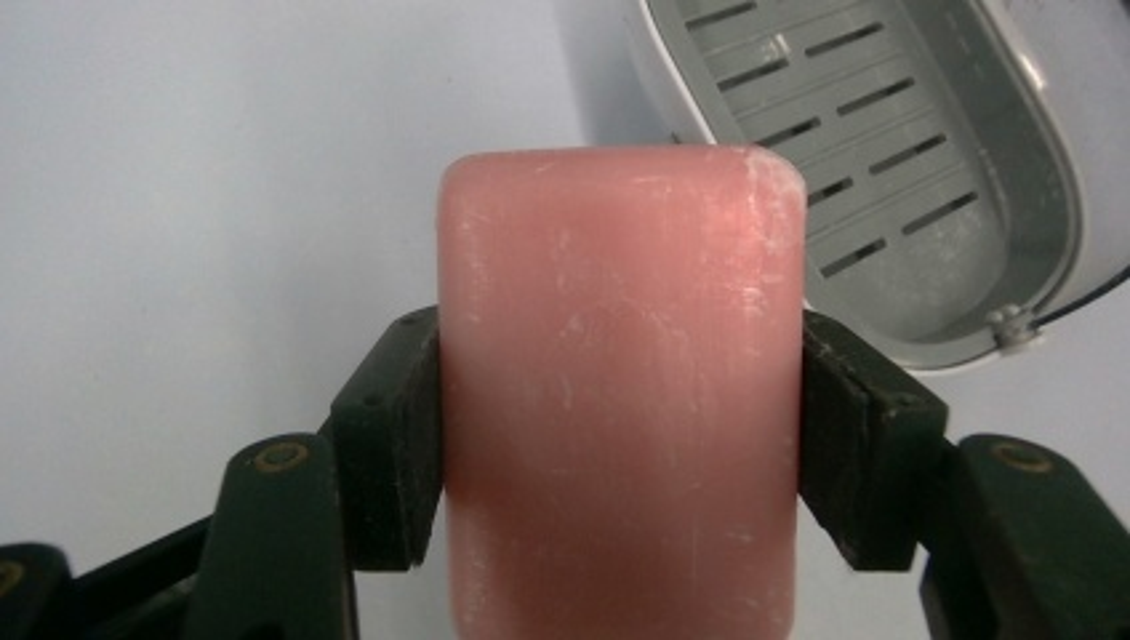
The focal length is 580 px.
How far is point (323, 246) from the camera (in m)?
0.18
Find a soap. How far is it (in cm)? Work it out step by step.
Position in the image: (622, 252)
Edge pixels: (443, 393), (798, 393)
Span in the image = 798 - 443 = 355 px
Physical span ≈ 4.6 cm
Depth = focal length * physical span / span in the image = 580 * 4.6 / 355 = 7.5 cm
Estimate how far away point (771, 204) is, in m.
0.07
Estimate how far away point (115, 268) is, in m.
0.18
